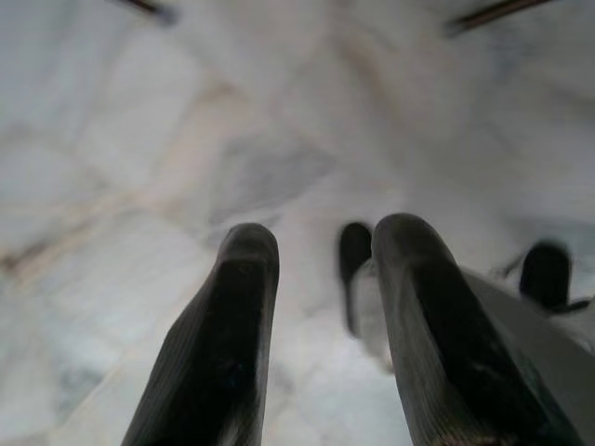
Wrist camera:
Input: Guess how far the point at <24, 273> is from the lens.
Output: Maybe 66.8 cm.
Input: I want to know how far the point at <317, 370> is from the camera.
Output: That's 63.7 cm.
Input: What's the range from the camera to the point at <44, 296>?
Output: Looks like 66.5 cm.
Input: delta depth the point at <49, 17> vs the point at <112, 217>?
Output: About 15.7 cm further away.
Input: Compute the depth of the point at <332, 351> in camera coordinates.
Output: Roughly 63.5 cm.
